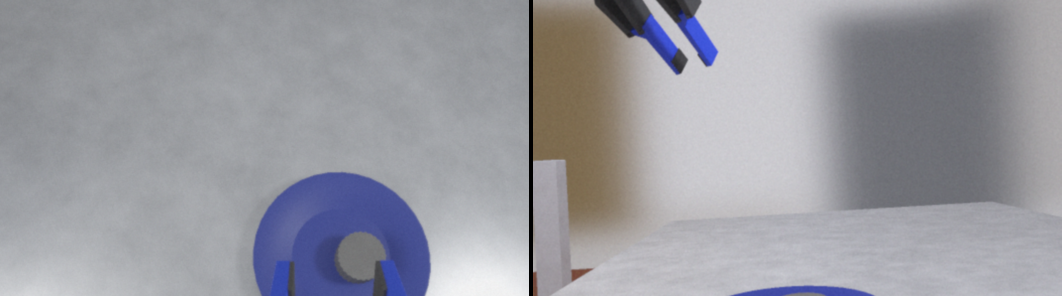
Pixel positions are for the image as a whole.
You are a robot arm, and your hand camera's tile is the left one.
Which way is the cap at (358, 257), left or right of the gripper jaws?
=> right
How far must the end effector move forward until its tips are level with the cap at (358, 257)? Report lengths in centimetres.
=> 22.9 centimetres
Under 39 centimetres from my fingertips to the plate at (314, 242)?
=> yes
